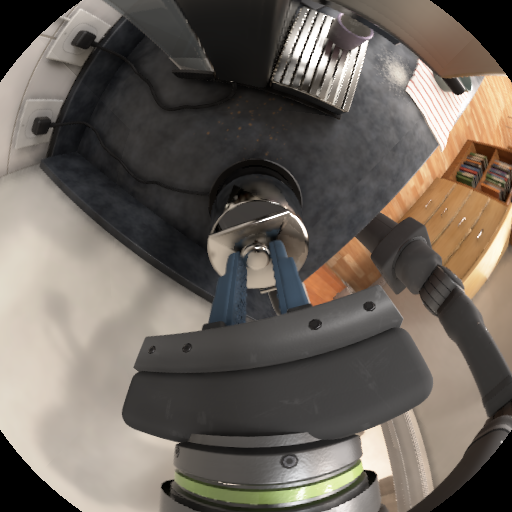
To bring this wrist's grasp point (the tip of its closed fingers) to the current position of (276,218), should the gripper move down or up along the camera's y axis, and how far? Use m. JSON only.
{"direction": "up", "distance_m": 0.031}

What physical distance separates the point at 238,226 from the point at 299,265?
0.233 feet

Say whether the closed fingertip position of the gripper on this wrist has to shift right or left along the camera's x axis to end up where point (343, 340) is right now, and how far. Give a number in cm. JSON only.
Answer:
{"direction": "right", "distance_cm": 2.6}

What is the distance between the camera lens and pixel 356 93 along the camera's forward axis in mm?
206

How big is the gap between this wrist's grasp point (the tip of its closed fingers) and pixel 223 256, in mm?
32

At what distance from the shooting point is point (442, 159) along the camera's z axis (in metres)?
0.940

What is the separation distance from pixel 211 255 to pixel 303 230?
86 millimetres

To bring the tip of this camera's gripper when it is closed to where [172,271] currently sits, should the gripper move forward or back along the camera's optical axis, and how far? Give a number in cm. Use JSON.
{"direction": "forward", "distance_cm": 11.0}

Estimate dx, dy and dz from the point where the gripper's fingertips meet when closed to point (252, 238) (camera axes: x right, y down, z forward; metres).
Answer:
(-0.004, -0.015, 0.002)

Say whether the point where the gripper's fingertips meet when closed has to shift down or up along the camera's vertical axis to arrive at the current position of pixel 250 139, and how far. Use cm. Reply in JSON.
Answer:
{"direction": "up", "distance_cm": 19.0}

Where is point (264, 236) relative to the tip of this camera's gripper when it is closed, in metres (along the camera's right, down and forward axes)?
(0.006, -0.017, 0.001)

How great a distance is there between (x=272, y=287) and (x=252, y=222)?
0.256 feet

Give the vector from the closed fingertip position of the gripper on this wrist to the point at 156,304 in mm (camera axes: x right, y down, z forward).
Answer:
(-136, 65, 68)

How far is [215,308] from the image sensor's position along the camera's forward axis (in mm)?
100

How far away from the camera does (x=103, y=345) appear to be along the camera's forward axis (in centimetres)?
13.2

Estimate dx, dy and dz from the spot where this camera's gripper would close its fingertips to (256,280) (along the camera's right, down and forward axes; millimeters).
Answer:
(-1, 24, 29)

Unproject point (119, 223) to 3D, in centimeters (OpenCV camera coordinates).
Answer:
(-21.5, -5.1, 23.6)

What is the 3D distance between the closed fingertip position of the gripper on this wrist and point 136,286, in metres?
0.179

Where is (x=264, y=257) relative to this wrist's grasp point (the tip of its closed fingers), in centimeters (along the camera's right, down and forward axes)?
(0.5, 0.1, -1.1)

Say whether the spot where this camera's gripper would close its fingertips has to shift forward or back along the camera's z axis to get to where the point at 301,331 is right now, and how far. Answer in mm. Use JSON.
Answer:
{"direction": "back", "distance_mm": 96}
